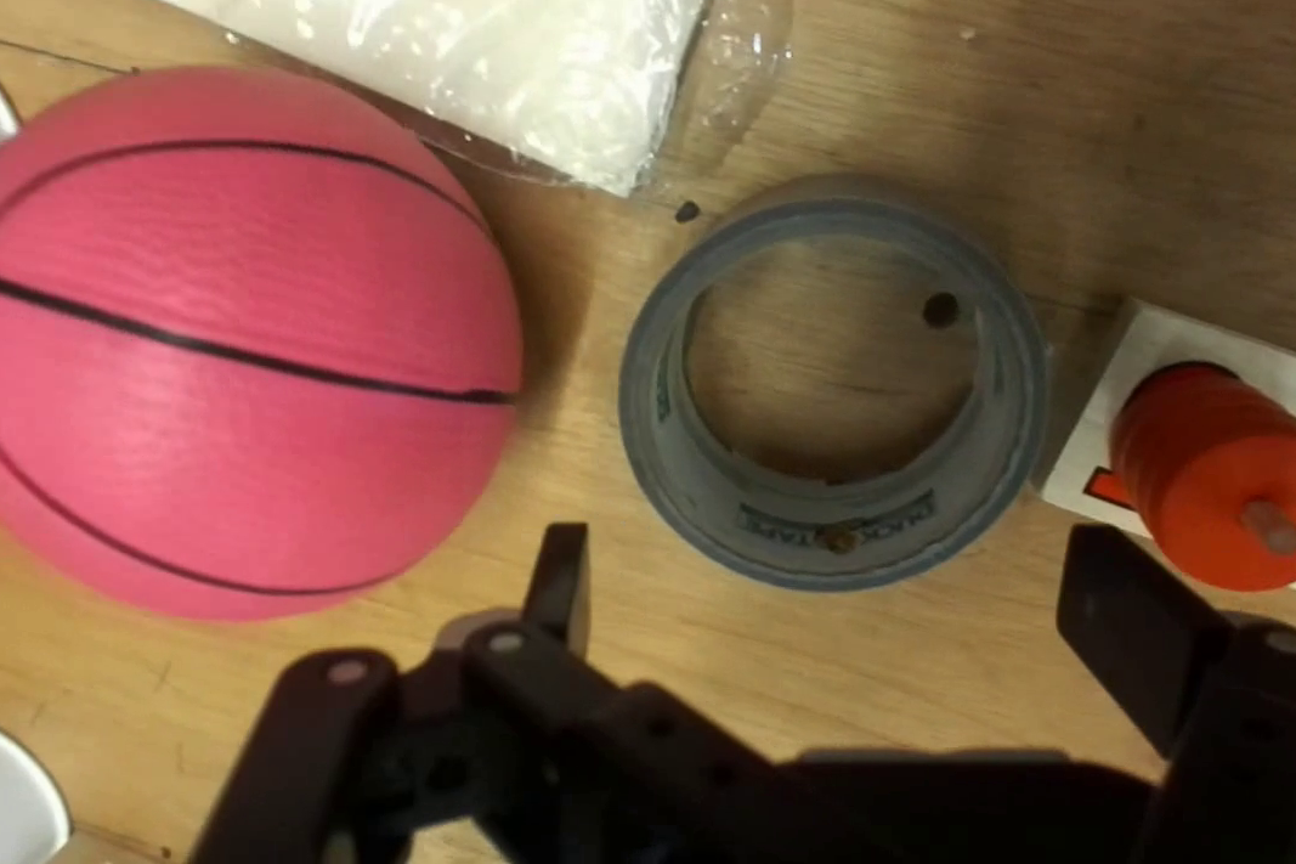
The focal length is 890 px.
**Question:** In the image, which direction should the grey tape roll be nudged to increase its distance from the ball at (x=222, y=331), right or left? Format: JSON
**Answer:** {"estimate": "right"}

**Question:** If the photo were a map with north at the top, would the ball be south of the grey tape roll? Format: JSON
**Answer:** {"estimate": "no"}

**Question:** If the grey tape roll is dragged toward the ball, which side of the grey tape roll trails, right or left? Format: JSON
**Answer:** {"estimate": "right"}

